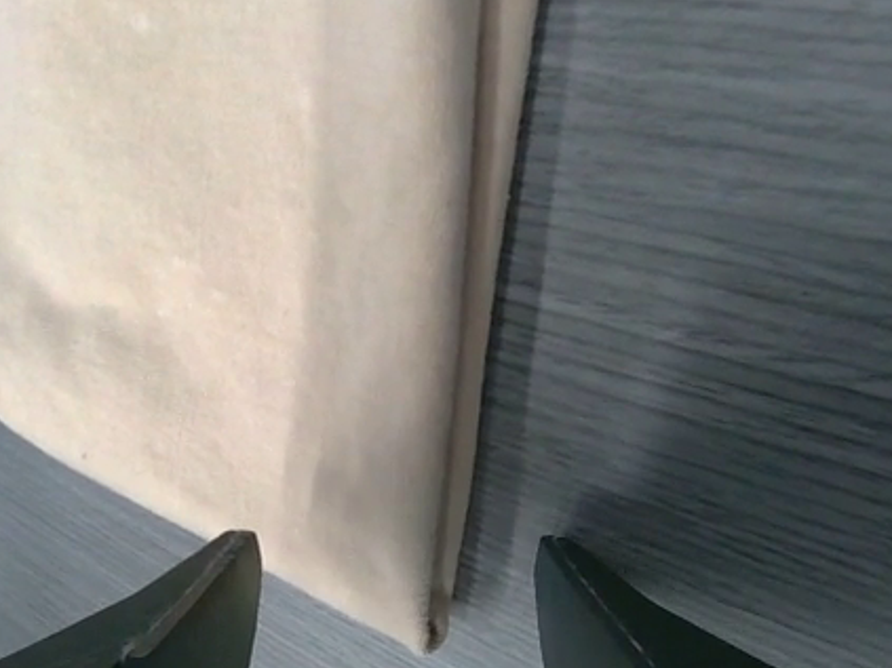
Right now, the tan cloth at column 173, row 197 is 3.4 inches from the gripper tips.
